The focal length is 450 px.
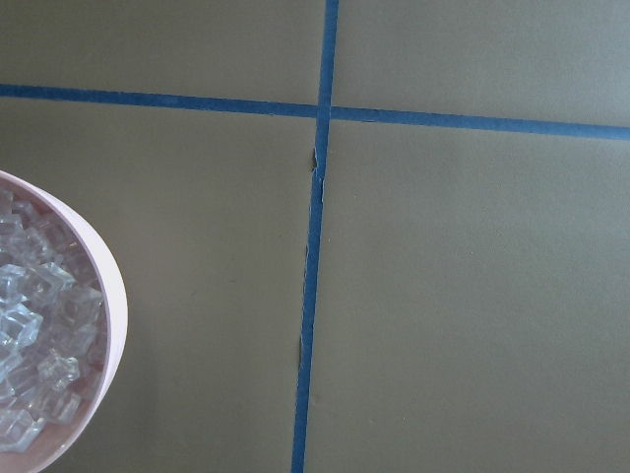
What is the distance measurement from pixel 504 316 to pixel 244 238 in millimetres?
218

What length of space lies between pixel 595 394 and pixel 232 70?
1.285ft

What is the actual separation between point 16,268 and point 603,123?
44.9 centimetres

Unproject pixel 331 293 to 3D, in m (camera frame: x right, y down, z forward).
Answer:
(0.012, 0.047, 0.366)

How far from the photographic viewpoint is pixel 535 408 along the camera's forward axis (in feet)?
1.211

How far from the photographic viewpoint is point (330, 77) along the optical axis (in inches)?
14.21

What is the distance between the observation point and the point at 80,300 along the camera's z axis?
306 mm

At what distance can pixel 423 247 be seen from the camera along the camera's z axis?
36.5 cm

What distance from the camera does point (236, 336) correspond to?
367 mm

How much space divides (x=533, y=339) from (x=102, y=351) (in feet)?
1.070

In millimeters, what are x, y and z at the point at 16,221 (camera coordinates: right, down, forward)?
(-204, -9, 309)

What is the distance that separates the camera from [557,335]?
0.367m

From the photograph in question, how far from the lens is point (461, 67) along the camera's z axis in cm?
36.1

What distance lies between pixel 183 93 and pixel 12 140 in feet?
0.466

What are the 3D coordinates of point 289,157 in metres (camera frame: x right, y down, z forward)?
(-0.021, -0.062, 0.363)

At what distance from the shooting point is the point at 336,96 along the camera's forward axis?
36.1 cm

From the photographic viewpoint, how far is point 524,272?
1.200 ft

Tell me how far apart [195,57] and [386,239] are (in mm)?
210
